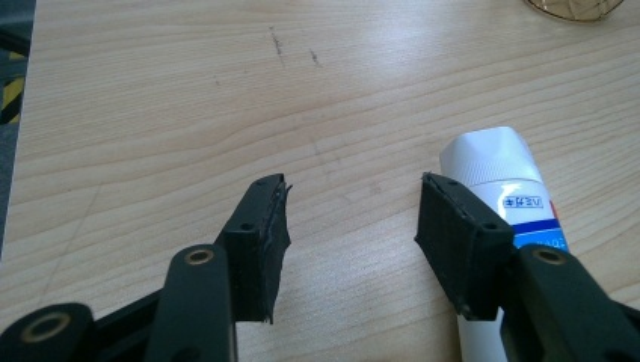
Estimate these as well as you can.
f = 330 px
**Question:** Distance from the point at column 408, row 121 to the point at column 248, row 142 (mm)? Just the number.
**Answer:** 90

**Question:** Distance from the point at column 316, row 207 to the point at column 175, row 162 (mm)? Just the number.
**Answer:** 76

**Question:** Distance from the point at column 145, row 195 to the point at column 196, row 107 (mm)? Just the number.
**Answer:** 58

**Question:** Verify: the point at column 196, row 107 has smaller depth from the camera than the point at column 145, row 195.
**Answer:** No.

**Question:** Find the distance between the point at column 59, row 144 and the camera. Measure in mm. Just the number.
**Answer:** 171

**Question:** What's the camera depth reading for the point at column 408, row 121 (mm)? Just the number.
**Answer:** 187

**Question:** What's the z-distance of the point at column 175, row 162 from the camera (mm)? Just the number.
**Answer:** 167

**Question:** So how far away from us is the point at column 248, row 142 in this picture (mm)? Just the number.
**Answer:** 175

